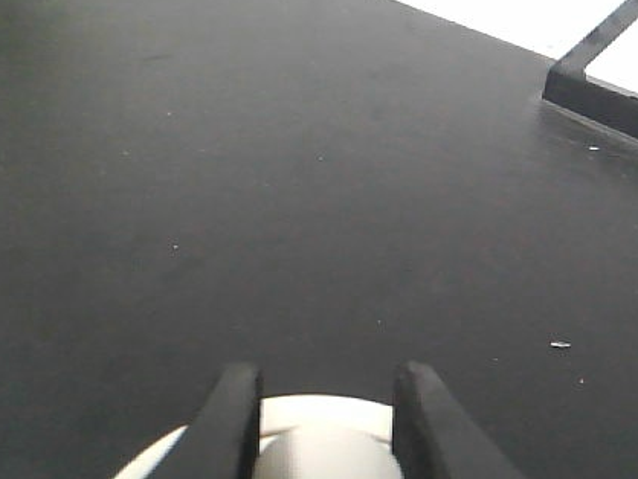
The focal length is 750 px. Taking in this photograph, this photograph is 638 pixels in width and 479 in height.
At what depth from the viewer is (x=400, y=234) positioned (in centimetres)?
37.4

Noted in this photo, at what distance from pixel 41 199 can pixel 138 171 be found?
5.5 cm

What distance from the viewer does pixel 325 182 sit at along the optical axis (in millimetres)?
419

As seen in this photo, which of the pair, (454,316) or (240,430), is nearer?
(240,430)

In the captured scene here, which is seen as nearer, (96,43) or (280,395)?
(280,395)

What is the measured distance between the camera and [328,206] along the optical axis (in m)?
0.40

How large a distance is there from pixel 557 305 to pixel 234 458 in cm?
26.2

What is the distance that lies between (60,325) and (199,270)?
6.5 cm

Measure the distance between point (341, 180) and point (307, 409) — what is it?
285 mm

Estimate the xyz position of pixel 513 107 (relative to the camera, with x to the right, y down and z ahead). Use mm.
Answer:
(139, -95, 538)

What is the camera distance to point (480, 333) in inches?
12.11

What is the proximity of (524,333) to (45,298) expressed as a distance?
0.649 ft

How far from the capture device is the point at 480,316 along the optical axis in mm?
318

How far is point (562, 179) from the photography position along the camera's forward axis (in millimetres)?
439

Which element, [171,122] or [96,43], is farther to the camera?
[96,43]

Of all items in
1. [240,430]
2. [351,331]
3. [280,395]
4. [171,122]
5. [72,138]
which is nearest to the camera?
[240,430]

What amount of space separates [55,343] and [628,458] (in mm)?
209

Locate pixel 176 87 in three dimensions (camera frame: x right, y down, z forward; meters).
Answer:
(-0.101, -0.108, 0.534)

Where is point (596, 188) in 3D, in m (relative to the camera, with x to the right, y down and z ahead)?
(0.159, -0.029, 0.431)

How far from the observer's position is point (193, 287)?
0.33 metres

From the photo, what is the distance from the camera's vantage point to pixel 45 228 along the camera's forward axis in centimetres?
36.1

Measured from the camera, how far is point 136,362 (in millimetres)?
282

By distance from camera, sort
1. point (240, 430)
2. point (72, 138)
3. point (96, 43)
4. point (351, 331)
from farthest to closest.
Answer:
point (96, 43) > point (72, 138) > point (351, 331) > point (240, 430)
